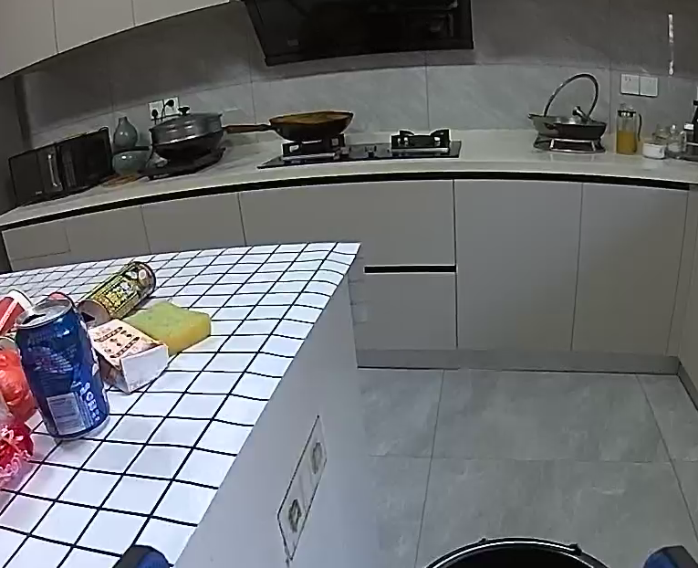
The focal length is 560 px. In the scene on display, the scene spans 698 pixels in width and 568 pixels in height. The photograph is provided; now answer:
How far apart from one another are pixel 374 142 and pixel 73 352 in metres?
2.03

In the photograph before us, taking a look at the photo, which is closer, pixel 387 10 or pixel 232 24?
pixel 387 10

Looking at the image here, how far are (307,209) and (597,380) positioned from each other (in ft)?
4.02

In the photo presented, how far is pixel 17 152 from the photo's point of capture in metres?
2.58

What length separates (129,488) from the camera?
369 mm

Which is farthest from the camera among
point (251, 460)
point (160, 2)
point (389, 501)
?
point (160, 2)

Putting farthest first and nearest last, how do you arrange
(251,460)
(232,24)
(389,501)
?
(232,24) → (389,501) → (251,460)

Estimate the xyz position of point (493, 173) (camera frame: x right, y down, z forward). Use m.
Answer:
(0.466, -0.378, 1.798)

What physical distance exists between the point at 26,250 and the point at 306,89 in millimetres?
1451

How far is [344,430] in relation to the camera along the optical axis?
832mm

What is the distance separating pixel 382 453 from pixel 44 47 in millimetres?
2281

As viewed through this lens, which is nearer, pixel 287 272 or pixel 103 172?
pixel 287 272

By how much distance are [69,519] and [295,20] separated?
2.15m

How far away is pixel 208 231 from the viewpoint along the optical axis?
6.853 ft

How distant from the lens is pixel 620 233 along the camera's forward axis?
1760 millimetres

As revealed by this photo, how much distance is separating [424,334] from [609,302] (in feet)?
2.28

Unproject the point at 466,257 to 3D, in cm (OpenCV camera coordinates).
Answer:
(40.4, -9.5, 192.1)

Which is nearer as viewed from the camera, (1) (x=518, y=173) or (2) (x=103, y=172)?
(1) (x=518, y=173)

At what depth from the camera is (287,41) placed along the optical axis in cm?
219.8

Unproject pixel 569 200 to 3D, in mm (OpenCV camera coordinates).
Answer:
(723, -299, 1763)

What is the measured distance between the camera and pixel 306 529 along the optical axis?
2.070ft

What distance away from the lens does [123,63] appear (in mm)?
2454

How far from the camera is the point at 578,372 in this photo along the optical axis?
1996mm
